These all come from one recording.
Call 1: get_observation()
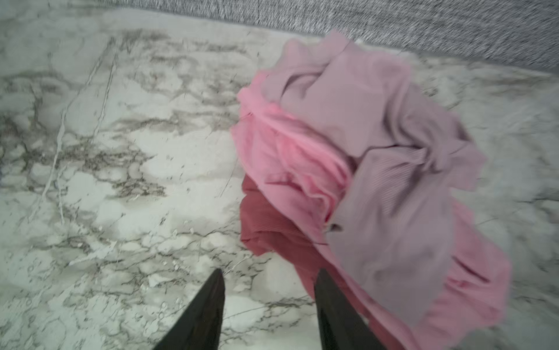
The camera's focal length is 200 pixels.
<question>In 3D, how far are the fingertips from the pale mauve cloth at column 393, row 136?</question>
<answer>14.7cm</answer>
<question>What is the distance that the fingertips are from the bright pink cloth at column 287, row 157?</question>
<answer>10.8cm</answer>
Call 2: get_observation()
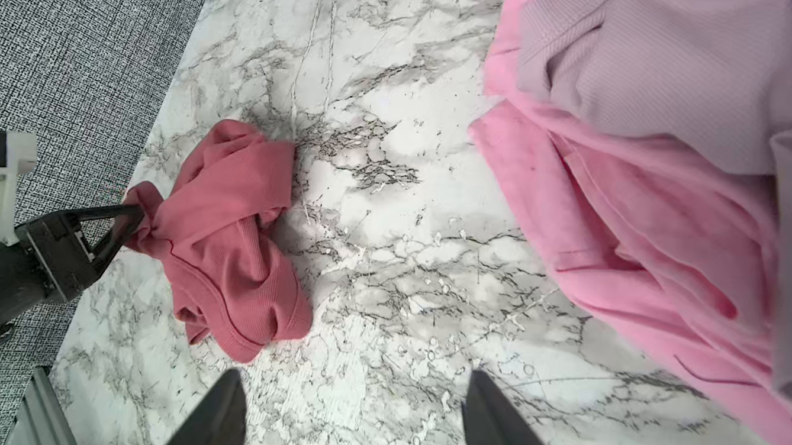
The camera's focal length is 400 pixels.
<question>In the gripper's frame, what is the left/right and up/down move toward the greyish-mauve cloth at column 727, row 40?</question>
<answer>13.6cm right; 6.1cm up</answer>
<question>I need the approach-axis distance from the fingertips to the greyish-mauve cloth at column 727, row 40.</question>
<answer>8.5cm</answer>
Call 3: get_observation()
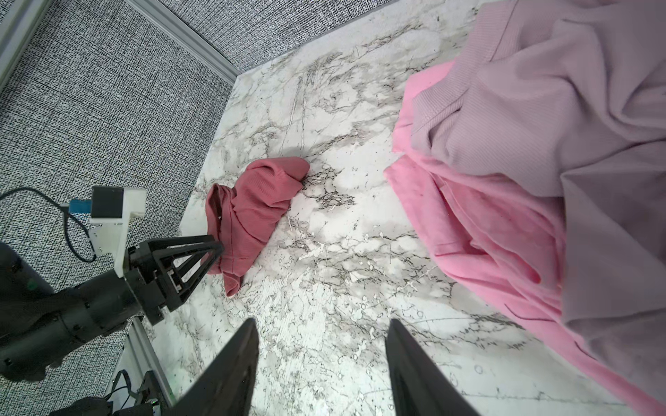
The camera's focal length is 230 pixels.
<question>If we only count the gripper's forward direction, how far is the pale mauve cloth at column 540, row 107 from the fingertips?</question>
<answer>8.4cm</answer>
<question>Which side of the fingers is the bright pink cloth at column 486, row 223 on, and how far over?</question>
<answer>12.9cm right</answer>
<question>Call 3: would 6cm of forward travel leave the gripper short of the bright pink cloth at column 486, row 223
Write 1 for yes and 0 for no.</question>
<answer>1</answer>
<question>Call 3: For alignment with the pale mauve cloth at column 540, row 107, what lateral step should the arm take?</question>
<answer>13.1cm right</answer>
